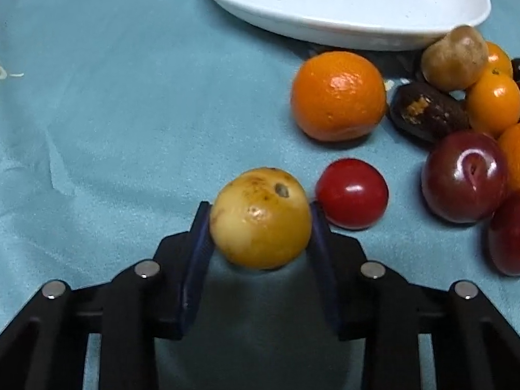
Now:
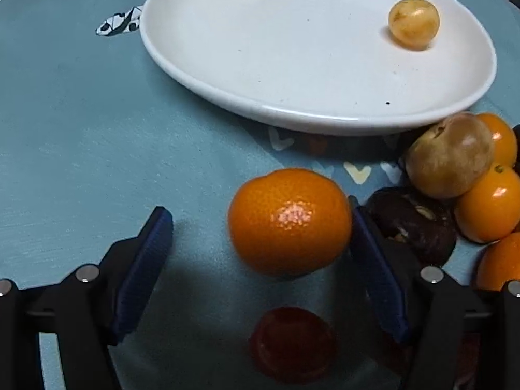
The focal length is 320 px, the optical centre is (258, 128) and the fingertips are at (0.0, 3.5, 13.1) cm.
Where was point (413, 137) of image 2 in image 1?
[425, 48]
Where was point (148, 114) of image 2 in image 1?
[204, 41]
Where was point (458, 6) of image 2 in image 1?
out of view
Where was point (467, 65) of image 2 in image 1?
[467, 4]
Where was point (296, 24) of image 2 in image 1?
out of view
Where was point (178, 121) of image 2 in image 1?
[232, 45]
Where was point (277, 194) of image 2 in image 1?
[332, 67]
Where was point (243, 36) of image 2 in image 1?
out of view
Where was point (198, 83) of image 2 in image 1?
[254, 7]
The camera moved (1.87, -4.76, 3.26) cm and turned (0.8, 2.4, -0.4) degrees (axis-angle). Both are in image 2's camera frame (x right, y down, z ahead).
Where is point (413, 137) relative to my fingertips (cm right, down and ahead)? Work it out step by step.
In image 1: (425, 48)
Lens distortion: too large to triangulate
Depth by eye ≈ 14.9 cm
Right of the camera ≈ 7.8 cm
Down from the camera ≈ 0.4 cm
From the fingertips = (right, down, depth) − fingertips = (7.8, 0.4, 14.9) − (0.0, 3.5, 13.1) = (7.8, -3.1, 1.8) cm
Between the fingers? no
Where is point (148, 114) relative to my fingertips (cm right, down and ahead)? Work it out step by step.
In image 1: (204, 41)
Lens distortion: small
Without the rotation = (204, 41) rotated by (-0.8, -2.4, 0.4) degrees = (191, 45)
Disparity in y = 45 − 114 = -69 px
Pixels from centre = 45 − 128 = -83 px
Depth = (focal length × move down − pixels from centre × move ahead) / disparity = (320 × (-4.76) − (-83) × 3.26) / (-69) = (-1523.2 − (-270.58)) / (-69) = -1252.62 / (-69) = 18.2 cm
Right of the camera ≈ -6.5 cm
Down from the camera ≈ -0.8 cm
From the fingertips = (right, down, depth) − fingertips = (-6.5, -0.8, 18.2) − (0.0, 3.5, 13.1) = (-6.5, -4.3, 5.1) cm
Between the fingers? no
